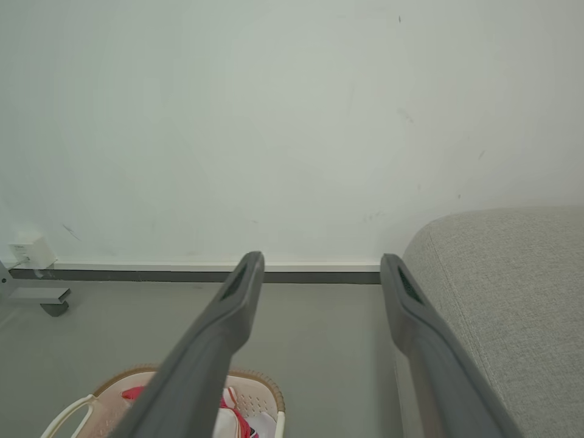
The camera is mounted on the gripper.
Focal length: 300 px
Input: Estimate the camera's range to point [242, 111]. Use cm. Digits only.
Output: 64
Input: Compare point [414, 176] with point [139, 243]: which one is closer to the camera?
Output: point [414, 176]
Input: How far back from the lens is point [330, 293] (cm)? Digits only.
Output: 78
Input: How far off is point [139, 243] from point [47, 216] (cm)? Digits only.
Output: 26
